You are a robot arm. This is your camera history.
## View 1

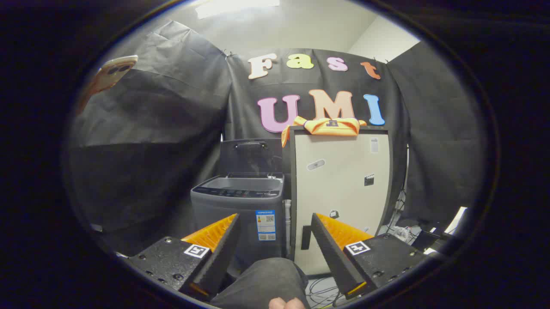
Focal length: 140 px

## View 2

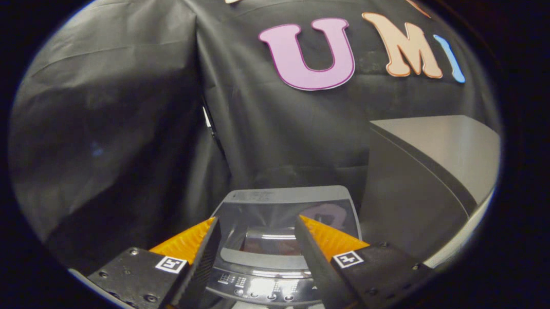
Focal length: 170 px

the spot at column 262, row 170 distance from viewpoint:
549 mm
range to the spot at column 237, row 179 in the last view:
559 mm
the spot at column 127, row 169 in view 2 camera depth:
243 mm
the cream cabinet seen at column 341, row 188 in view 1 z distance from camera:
399 mm
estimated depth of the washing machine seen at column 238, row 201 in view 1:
424 mm
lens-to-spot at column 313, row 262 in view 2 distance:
91 mm
